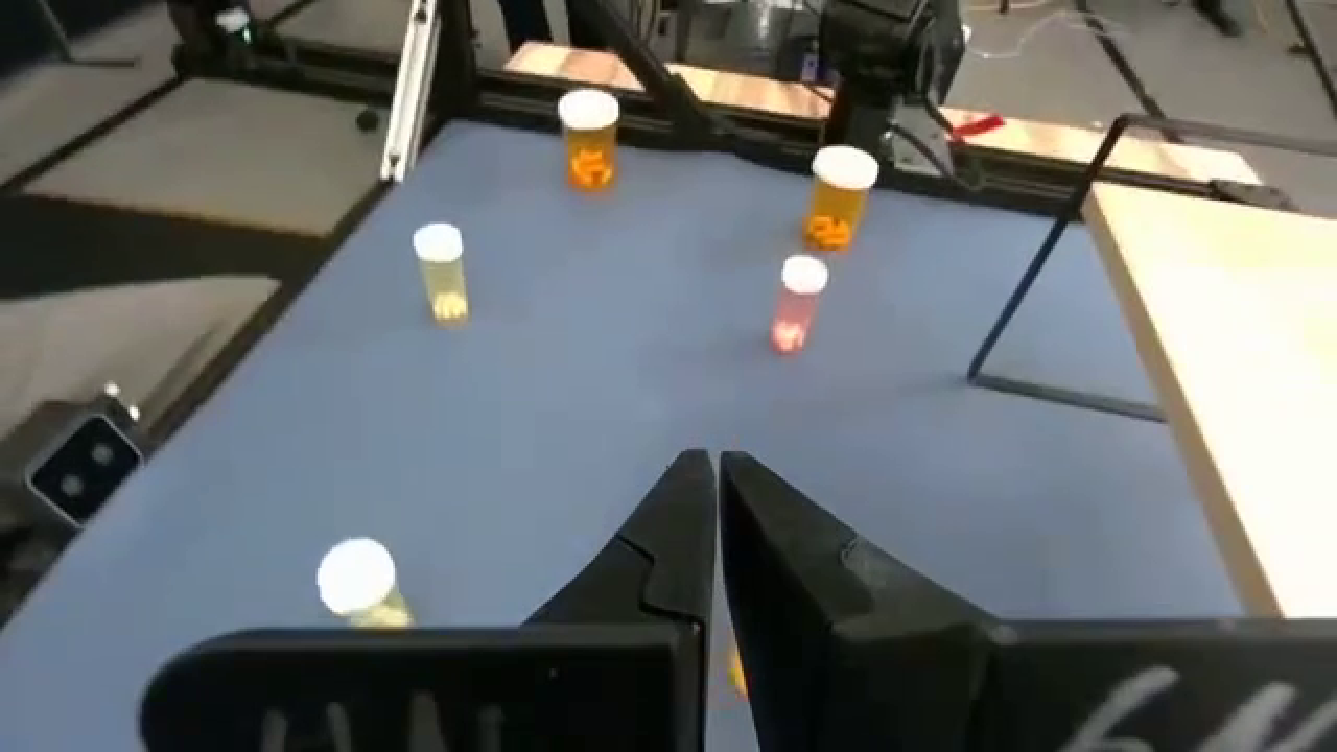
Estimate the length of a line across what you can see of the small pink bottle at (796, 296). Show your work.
Physical span ≈ 6.6 cm
Opposite edges: (777, 352), (810, 257)
Span in the image = √((810 - 777)² + (352 - 257)²) = 101 px
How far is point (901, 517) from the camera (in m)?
0.361
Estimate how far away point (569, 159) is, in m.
0.546
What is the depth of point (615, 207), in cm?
54.0
